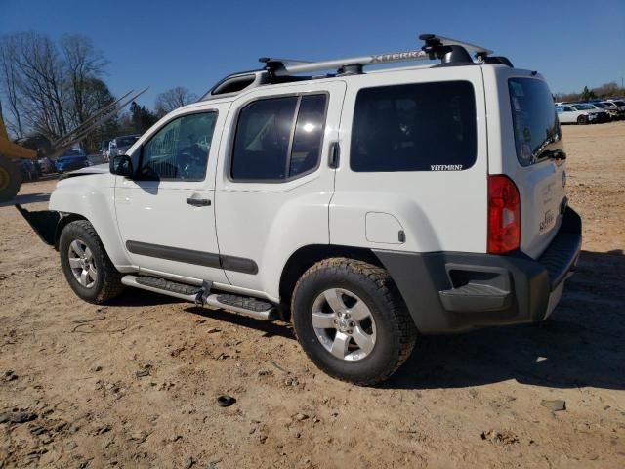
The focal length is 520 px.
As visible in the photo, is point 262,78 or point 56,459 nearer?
point 56,459

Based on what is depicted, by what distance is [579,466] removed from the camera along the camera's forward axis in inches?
100

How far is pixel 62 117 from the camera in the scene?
199 feet

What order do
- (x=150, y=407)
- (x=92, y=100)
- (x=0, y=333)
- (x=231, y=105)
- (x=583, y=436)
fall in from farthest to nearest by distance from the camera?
(x=92, y=100) > (x=0, y=333) > (x=231, y=105) > (x=150, y=407) > (x=583, y=436)

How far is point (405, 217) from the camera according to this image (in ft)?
9.87

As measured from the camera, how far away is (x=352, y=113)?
3.31 meters

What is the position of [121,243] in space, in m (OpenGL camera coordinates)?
(-1.77, -0.09, -4.82)

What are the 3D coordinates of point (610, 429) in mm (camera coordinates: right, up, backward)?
(1618, -1057, -2814)

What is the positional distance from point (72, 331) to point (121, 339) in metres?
0.57

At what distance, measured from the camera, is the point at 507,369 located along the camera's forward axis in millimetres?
3549

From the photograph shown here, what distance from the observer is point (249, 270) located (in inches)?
152

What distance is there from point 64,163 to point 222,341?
32.2 metres

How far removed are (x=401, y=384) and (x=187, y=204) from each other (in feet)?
6.99

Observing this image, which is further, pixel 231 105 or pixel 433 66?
pixel 231 105

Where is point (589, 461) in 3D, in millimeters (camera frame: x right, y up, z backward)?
(1372, -1126, -2572)

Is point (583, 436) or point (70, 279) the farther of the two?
point (70, 279)

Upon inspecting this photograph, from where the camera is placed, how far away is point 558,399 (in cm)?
315

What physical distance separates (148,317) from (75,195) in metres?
1.41

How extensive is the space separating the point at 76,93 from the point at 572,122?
5199cm

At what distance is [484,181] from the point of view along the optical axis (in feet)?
9.27

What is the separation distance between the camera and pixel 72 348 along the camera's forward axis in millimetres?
4324

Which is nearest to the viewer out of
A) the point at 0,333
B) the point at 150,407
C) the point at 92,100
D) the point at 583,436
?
the point at 583,436

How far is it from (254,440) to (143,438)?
0.66 m
